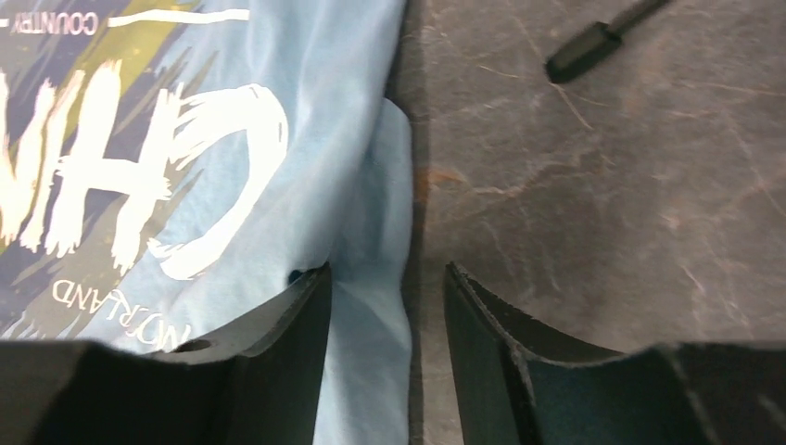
Estimate how far the light blue T-shirt located at (206, 166) sits to the left or right of the gripper tips.
A. right by 87mm
B. left by 87mm
B
Depth to the light blue T-shirt located at (206, 166), please.
A. 93mm
B. 45mm
C. 192mm
D. 22mm
C
